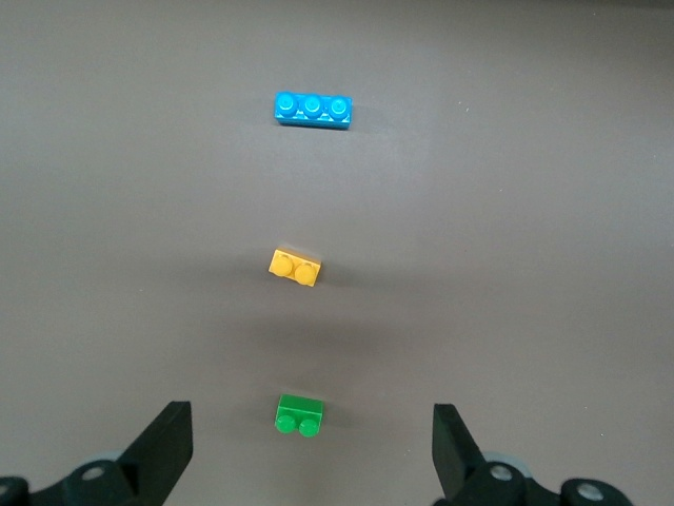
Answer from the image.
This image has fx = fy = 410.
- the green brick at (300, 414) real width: 1.8in.
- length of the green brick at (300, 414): 2.5in.
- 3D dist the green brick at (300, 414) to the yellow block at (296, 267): 8.2in.
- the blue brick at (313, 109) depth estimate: 19.5in.
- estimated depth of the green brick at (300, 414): 22.3in.
